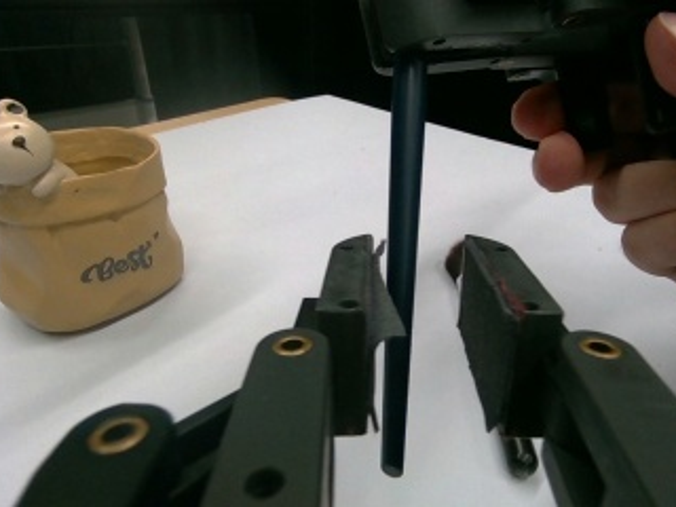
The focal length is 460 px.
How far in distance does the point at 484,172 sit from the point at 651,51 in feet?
1.04

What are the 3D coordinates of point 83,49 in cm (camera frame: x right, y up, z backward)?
(-83.8, 67.5, -158.1)

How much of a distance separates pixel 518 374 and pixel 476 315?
0.065 ft

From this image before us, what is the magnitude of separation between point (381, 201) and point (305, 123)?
20.9 centimetres

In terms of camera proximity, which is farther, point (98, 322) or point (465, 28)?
point (98, 322)

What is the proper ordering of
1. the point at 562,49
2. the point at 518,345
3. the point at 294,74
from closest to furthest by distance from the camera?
the point at 518,345 < the point at 562,49 < the point at 294,74

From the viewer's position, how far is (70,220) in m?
0.20

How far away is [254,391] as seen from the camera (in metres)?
0.06

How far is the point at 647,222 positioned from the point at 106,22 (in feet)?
6.07

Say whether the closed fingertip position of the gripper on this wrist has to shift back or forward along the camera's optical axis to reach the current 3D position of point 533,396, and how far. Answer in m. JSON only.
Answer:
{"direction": "back", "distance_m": 0.037}

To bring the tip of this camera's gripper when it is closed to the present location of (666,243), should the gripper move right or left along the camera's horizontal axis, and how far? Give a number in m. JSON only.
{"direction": "right", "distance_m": 0.086}

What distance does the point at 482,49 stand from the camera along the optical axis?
0.11 meters

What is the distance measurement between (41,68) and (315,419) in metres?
1.84

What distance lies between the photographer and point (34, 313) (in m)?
0.22

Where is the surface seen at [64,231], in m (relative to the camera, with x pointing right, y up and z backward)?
(-0.116, 0.009, -0.205)

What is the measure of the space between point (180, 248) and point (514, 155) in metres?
0.34

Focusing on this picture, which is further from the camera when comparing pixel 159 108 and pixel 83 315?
pixel 159 108

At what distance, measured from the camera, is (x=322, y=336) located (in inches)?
2.88

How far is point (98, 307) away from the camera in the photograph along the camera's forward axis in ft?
0.75

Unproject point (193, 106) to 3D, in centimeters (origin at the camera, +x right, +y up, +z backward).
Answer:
(-58.3, 59.8, -191.4)

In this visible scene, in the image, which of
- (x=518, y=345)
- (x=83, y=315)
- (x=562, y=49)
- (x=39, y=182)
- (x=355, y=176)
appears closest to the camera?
(x=518, y=345)

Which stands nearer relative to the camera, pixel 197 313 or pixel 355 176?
pixel 197 313

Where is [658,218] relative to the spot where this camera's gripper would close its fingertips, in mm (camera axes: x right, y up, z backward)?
(85, 19, -28)

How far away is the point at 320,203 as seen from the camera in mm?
358

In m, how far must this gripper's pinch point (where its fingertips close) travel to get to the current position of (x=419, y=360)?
0.12

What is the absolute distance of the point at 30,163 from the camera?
184mm

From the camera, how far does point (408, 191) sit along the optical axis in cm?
10.2
